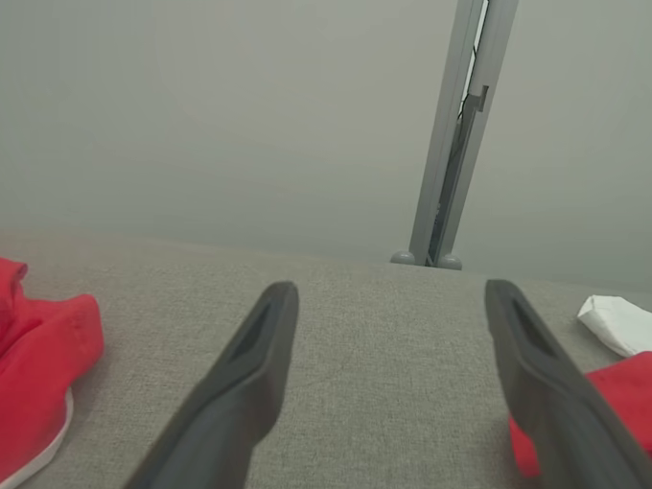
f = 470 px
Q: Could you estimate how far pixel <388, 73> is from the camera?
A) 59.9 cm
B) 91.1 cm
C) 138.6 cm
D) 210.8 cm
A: A
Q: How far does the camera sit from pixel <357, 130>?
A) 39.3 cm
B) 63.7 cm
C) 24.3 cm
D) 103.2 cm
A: B
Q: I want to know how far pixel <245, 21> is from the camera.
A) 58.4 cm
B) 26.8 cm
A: A
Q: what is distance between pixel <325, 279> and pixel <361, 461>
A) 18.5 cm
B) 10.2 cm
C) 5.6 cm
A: A
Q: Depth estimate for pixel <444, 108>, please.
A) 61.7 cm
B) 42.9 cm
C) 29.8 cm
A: A
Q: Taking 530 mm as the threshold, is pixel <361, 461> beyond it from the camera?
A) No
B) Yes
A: A
